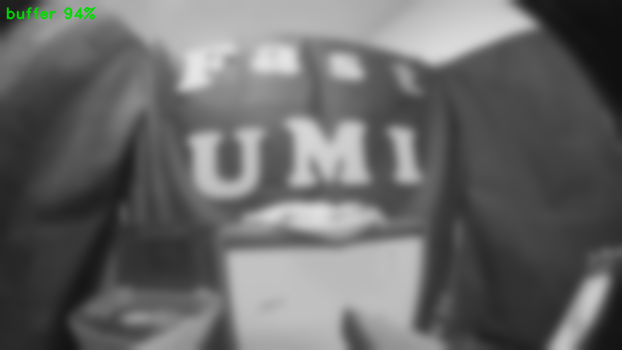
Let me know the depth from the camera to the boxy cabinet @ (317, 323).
approximately 31 cm
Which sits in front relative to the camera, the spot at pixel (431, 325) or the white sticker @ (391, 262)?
the white sticker @ (391, 262)
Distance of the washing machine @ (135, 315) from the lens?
approximately 40 cm
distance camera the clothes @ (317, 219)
approximately 35 cm
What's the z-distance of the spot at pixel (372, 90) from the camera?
approximately 102 cm
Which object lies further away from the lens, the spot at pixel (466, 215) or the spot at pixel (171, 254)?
the spot at pixel (466, 215)
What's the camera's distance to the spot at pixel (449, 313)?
approximately 96 cm
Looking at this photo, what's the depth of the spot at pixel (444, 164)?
approximately 102 cm
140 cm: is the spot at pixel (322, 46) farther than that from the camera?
no
